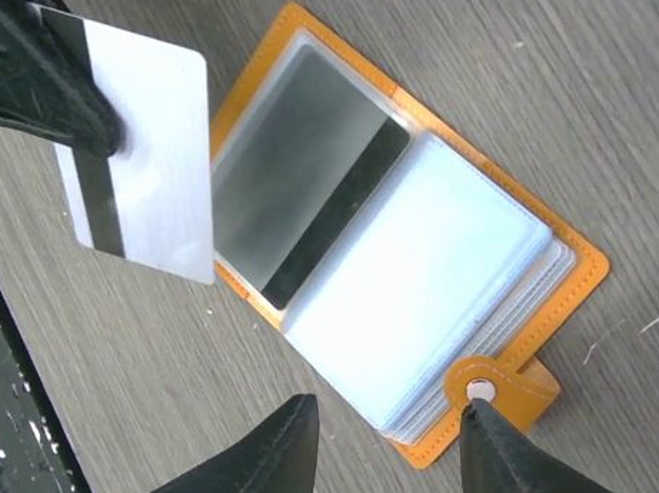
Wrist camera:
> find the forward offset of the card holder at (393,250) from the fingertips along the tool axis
Around 84 mm.
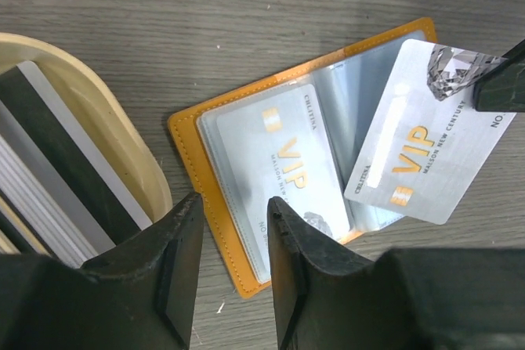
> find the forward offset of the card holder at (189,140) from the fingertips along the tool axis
Around 28 mm.
